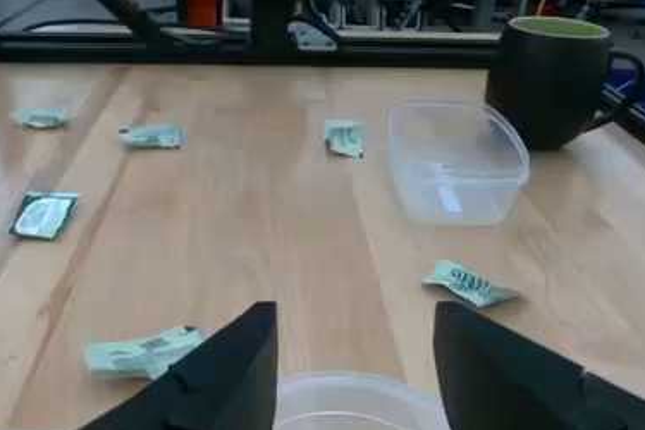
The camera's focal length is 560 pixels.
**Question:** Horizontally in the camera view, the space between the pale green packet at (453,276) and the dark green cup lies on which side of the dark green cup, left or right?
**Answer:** Left

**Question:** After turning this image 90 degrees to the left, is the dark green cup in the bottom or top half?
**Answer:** Top

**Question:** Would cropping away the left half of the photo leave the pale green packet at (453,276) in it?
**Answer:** Yes

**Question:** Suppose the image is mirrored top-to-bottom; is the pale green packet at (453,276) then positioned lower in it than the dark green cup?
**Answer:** No

